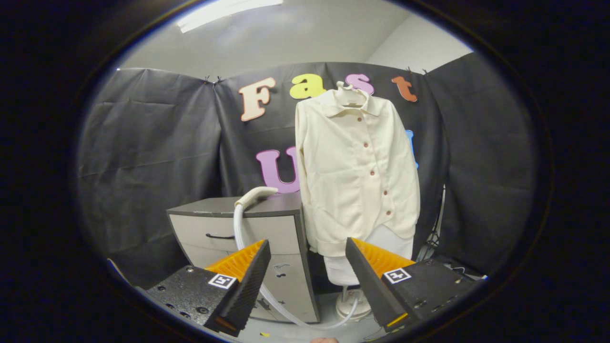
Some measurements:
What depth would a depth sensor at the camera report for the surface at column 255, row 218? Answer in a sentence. Its depth is about 40.7 centimetres.
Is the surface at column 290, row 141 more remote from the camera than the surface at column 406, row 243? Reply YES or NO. YES
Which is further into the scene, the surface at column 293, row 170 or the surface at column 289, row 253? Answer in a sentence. The surface at column 293, row 170 is more distant.
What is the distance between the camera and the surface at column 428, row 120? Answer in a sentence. The depth is 81.9 centimetres.
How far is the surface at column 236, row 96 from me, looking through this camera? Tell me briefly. 86.0 centimetres, roughly.
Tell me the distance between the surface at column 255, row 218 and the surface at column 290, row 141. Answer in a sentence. The distance is about 60.8 centimetres.
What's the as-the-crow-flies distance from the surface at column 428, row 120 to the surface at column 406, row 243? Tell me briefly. Approximately 98.9 centimetres.
